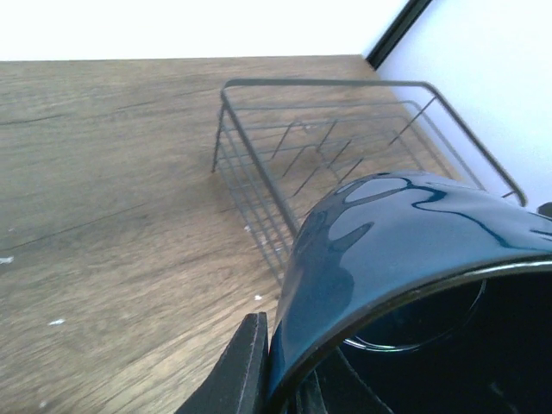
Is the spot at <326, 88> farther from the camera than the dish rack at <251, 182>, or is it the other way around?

spot at <326, 88>

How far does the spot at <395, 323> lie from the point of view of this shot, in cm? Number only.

14.0

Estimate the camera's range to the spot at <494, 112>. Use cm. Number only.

65.6

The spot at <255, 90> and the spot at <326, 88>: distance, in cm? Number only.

16.2

